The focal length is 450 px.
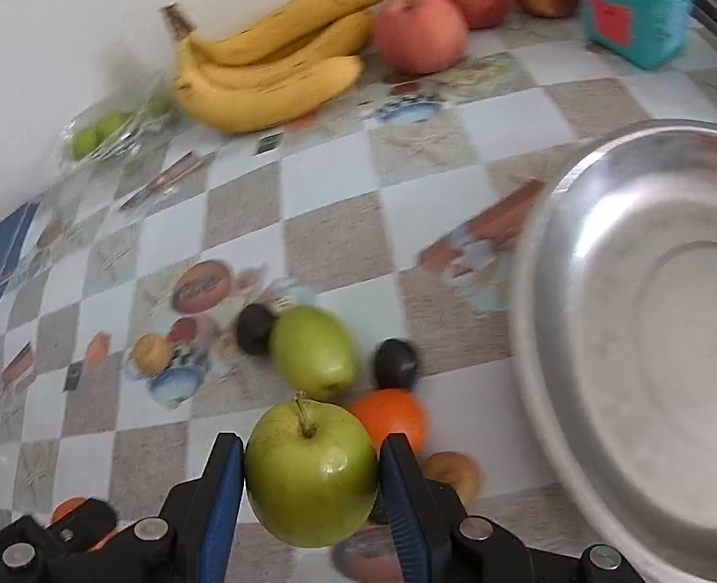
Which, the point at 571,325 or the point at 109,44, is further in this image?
the point at 109,44

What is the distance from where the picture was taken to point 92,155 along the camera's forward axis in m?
0.362

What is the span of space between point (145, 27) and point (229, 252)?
31.5 cm

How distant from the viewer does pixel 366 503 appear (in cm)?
10.7

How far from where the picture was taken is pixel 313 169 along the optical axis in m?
0.307

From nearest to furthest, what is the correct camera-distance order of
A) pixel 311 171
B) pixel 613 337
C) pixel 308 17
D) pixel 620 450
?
1. pixel 620 450
2. pixel 613 337
3. pixel 311 171
4. pixel 308 17

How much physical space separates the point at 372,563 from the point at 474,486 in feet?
0.195

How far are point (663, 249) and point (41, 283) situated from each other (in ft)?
1.701

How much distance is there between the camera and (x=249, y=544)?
0.193 m

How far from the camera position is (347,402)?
0.708 feet

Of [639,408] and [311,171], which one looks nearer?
[639,408]

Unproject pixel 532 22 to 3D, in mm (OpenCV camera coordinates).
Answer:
(165, -247, 332)

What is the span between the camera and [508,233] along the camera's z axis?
9.19 inches

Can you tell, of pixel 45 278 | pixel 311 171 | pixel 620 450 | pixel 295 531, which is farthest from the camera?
pixel 45 278

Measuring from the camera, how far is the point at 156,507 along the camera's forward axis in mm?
218

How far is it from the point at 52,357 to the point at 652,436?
431 mm

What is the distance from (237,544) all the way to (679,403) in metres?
0.228

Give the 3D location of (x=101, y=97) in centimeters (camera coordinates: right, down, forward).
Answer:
(-30.6, -24.8, 44.3)

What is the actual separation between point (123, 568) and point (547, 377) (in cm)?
16.1

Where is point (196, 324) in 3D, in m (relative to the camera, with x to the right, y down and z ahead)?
(-0.106, 0.021, 0.278)

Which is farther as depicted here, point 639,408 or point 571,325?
point 571,325

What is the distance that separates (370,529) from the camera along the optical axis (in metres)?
0.182

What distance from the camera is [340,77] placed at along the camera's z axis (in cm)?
32.5
